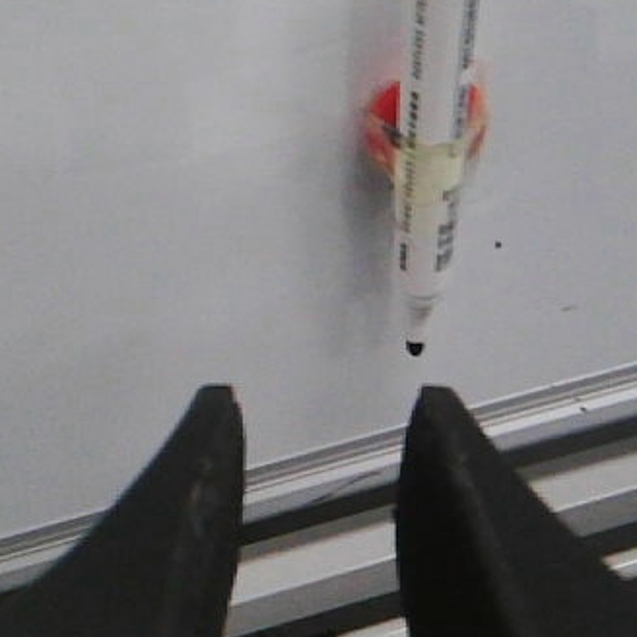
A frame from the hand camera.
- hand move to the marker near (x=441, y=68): right 26 millimeters, up 25 millimeters and forward 92 millimeters
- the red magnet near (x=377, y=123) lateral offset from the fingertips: right 14 millimeters
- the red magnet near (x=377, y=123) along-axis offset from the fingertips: 110 millimeters
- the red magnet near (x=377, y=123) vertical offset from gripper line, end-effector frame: up 9 millimeters
